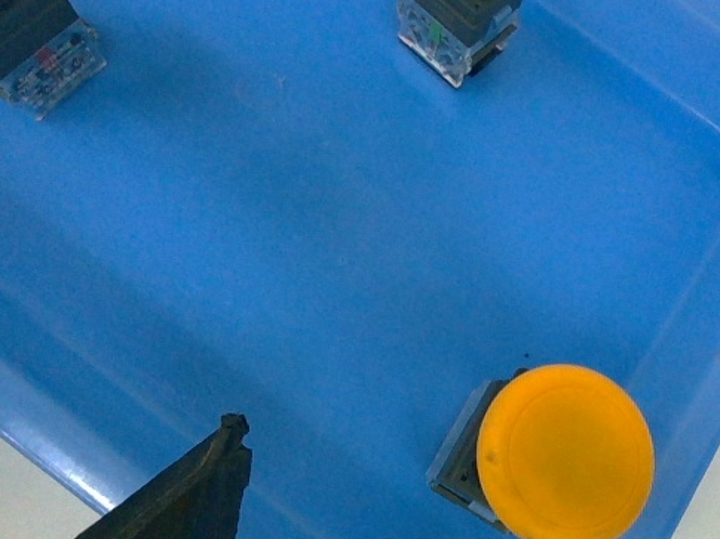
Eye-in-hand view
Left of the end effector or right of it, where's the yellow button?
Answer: Right
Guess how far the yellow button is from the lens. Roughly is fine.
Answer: 5 inches
